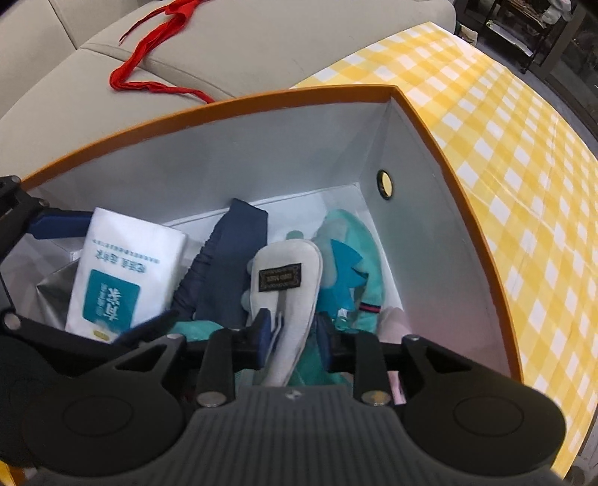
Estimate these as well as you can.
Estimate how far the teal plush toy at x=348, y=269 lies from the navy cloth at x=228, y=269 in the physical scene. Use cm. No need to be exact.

That's roughly 9 cm.

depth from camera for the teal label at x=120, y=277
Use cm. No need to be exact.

14 cm, roughly.

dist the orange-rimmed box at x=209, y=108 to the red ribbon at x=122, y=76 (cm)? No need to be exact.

Roughly 31 cm in a straight line.

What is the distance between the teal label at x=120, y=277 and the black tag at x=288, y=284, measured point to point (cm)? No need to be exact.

It comes to 10 cm.

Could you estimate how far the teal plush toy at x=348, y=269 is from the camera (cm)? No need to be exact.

Close to 19 cm.

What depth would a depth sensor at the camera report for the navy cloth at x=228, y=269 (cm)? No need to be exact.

It's roughly 20 cm from the lens.

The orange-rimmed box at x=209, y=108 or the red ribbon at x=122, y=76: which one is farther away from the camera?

Farther: the red ribbon

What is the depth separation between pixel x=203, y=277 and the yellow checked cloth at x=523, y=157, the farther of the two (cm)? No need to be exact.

9 cm.

